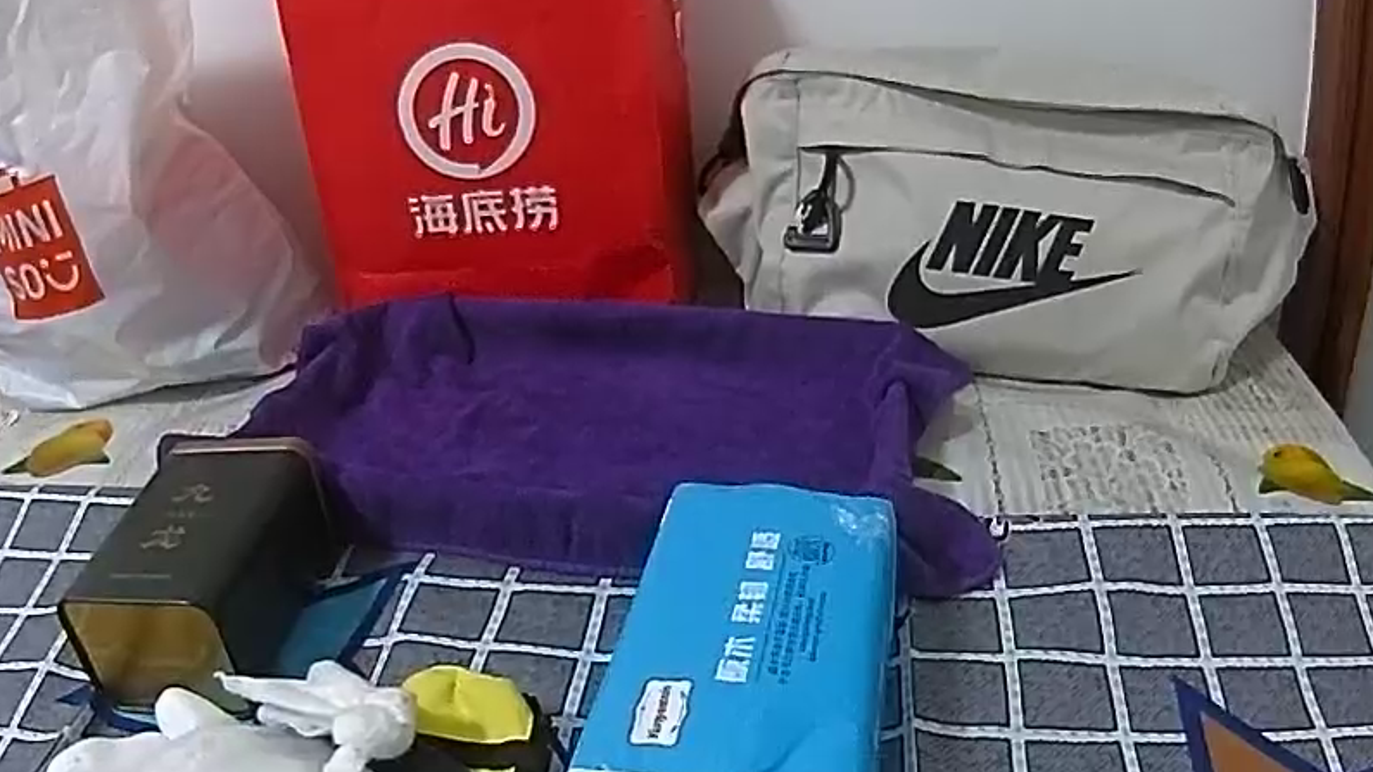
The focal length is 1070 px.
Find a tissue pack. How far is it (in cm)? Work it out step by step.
Pixel: (729, 738)
Endpoints: (598, 691), (880, 698)
Span in pixels = √((880 - 598)² + (698 - 691)²) = 282 px
Actual span ≈ 8.8 cm
Distance = focal length × actual span / span in pixels = 1070 × 8.8 / 282 = 33.4 cm
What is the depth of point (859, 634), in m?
0.343
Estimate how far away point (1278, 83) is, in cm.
64.8
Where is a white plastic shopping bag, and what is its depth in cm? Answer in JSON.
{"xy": [116, 254], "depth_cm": 56.7}
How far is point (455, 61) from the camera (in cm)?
56.9
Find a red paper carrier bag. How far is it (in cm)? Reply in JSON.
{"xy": [489, 76], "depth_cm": 57.3}
